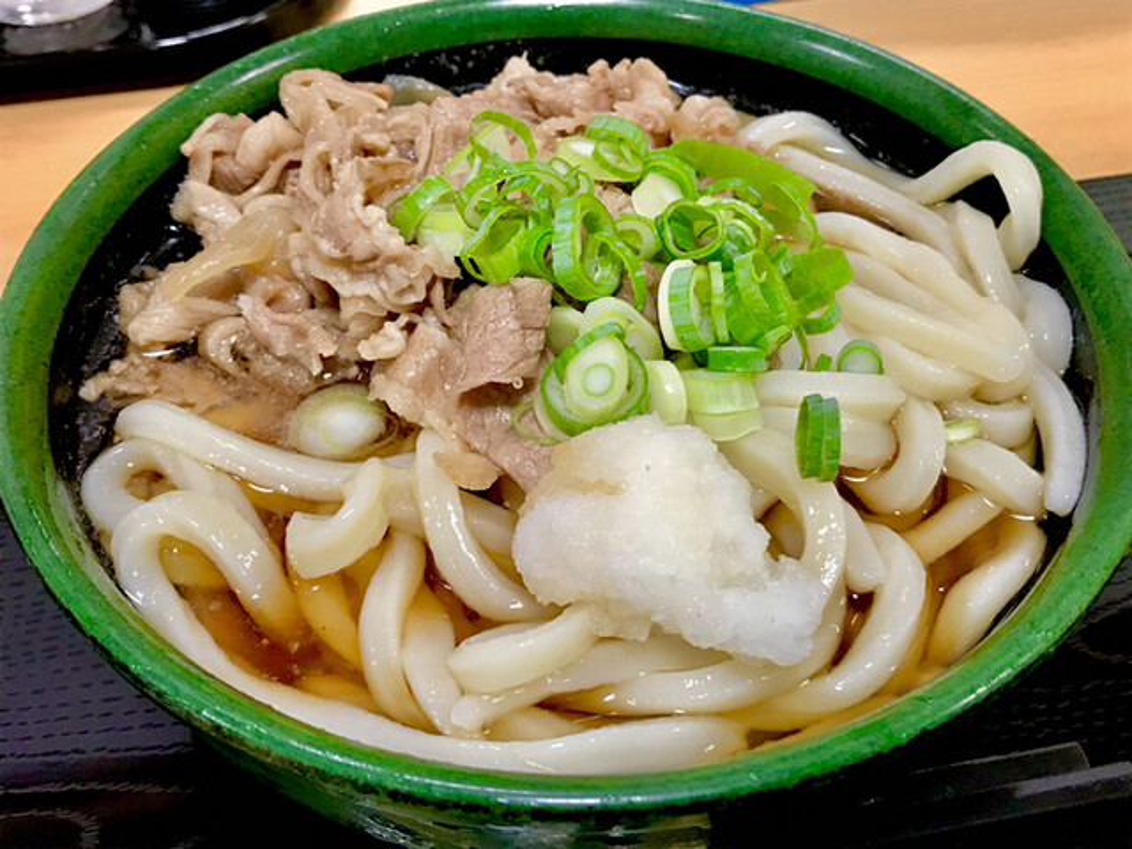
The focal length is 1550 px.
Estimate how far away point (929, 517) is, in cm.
28.2
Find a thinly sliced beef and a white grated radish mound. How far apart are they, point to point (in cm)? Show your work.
Thinly sliced beef: pixel (476, 375), depth ≈ 27.2 cm
White grated radish mound: pixel (662, 543), depth ≈ 24.0 cm
Difference across the image ≈ 4.1 cm
Depth difference = 27.2 − 24.0 = 3.2 cm
Total distance = √(difference across the image² + depth difference²) = √(4.1² + 3.2²) = 5.2 cm
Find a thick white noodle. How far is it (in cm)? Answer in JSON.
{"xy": [397, 736], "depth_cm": 24.0}
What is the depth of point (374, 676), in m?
0.26
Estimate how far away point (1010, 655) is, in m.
0.23
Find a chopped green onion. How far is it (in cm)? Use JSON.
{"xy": [740, 167], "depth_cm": 30.1}
